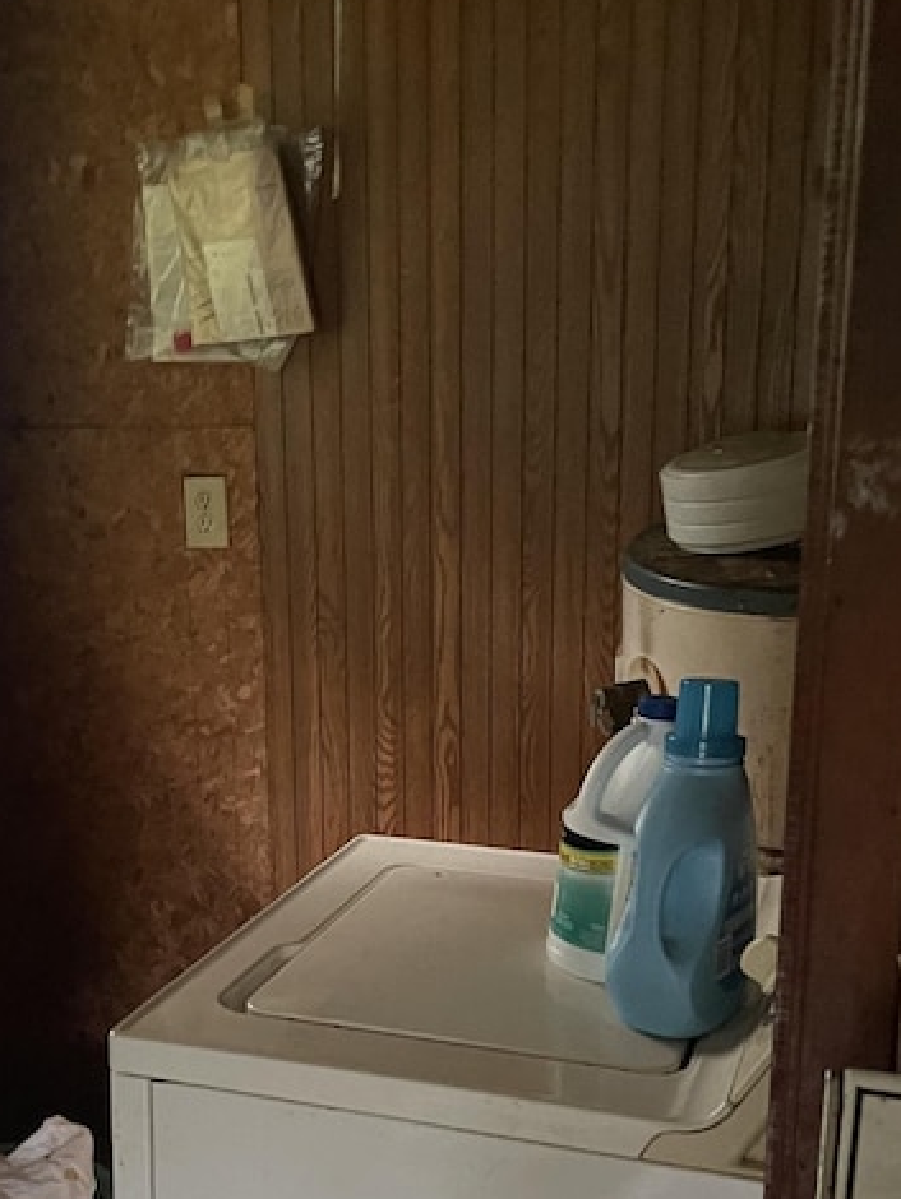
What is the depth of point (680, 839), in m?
1.22
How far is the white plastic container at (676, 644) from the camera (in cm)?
158.6
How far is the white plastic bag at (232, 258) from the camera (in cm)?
214.8
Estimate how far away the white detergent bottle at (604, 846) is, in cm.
136.2
